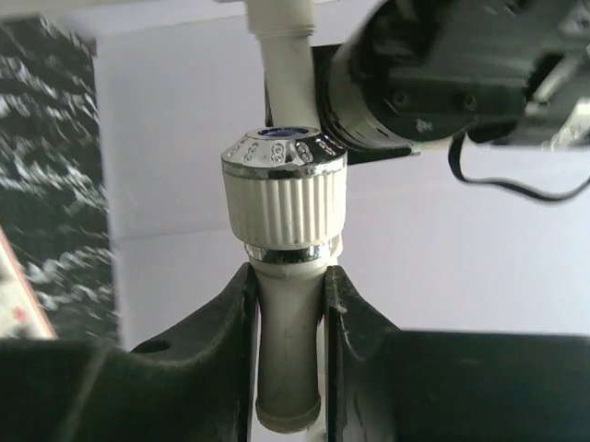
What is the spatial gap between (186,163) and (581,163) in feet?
2.388

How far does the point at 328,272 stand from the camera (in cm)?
12.7

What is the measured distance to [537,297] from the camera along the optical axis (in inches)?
27.29

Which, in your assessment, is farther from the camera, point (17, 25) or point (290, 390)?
point (17, 25)

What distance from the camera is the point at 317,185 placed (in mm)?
102

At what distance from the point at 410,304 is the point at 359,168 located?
0.266 metres

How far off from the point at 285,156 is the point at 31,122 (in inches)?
24.07

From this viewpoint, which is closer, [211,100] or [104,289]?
[104,289]

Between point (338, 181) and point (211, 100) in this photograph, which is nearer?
point (338, 181)

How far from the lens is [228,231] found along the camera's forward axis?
74.6cm

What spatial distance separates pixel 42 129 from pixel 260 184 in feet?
2.052

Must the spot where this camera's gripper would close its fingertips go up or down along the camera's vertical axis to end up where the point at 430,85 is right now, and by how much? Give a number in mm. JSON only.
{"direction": "up", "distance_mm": 68}

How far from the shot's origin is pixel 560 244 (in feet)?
2.282

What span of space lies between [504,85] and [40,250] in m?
0.599

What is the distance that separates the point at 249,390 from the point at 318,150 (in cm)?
6.7

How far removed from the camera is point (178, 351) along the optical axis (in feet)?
0.227

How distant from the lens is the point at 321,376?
0.123 m

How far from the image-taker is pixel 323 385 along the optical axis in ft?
0.402

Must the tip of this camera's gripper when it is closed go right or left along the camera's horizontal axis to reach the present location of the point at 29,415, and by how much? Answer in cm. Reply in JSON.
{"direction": "left", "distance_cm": 2.0}

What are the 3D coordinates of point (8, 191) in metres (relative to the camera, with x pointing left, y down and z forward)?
(0.359, -0.036, 0.516)

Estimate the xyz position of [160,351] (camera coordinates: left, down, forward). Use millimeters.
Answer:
(23, 22, 69)

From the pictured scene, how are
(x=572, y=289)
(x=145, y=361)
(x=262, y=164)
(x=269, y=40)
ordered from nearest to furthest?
(x=145, y=361) → (x=262, y=164) → (x=269, y=40) → (x=572, y=289)

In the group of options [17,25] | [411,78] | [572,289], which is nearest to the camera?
[411,78]

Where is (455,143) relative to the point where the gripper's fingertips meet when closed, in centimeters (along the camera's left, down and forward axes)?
(-7.3, -5.4, 2.7)

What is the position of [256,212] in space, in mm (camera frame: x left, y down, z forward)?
(10, -2, 104)

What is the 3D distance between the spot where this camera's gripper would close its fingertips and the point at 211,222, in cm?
62.0

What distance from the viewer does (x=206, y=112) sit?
76.5cm
